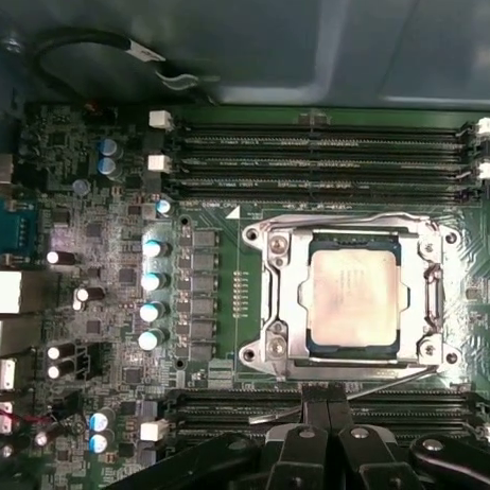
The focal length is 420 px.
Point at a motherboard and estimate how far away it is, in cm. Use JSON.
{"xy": [239, 254], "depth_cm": 19.7}
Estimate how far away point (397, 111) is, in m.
0.20
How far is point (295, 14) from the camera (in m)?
0.14
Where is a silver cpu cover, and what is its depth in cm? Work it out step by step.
Location: (351, 283)
Edges: (262, 296), (442, 296)
Size in the image = 442 − 262 = 180 px
Real size ≈ 8.2 cm
Distance from the camera = focal length × real size / size in the image = 420 × 8.2 / 180 = 19.1 cm
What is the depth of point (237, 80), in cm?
18.8
